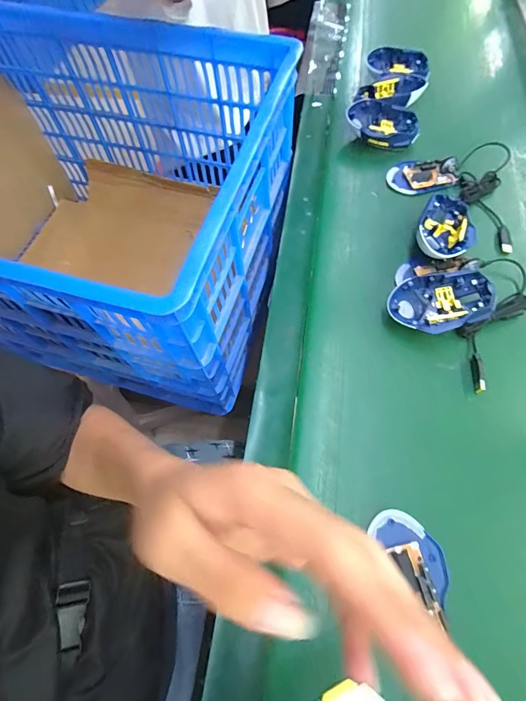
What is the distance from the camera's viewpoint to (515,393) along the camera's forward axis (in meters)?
0.488

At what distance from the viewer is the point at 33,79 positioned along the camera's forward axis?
2.116 feet

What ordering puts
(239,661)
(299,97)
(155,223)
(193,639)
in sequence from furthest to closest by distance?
(155,223) > (299,97) > (193,639) > (239,661)

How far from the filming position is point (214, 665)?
312mm

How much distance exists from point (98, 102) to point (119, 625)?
0.822m

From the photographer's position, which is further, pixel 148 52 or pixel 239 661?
pixel 148 52

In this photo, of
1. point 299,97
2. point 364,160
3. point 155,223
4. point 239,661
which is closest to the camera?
point 239,661

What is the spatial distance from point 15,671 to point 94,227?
924mm

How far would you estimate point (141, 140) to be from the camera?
0.694 meters

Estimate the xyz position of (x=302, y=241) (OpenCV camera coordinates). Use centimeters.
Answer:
(5.9, -16.2, 51.0)

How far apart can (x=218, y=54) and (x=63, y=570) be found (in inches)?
27.07

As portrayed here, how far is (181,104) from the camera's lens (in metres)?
0.601

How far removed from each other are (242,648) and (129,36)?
815mm

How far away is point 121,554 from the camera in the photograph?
365 mm

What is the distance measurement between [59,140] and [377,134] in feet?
2.190

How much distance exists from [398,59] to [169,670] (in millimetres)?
1000

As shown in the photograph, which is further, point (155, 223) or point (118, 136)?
point (155, 223)

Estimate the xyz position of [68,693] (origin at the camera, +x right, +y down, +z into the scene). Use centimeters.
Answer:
(-17.2, 30.4, 30.5)

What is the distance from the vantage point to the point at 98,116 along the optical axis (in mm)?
681

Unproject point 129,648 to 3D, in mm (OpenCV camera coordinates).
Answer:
(-131, 293, 338)

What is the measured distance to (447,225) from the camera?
1.596ft

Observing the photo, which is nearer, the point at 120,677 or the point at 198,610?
the point at 120,677

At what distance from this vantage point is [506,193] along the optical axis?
526mm
